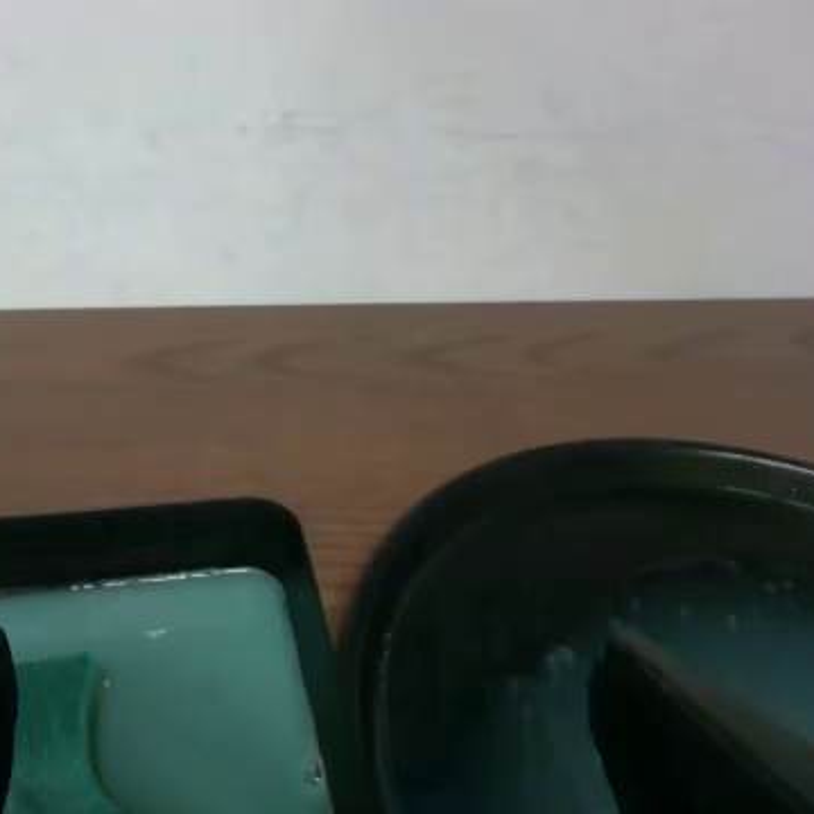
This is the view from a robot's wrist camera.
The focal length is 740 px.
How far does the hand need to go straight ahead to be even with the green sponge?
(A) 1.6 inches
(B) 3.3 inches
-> (B) 3.3 inches
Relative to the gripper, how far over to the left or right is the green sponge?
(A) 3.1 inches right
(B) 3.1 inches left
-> (B) 3.1 inches left
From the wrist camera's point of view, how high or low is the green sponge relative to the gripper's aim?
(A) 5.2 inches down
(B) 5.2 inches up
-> (A) 5.2 inches down
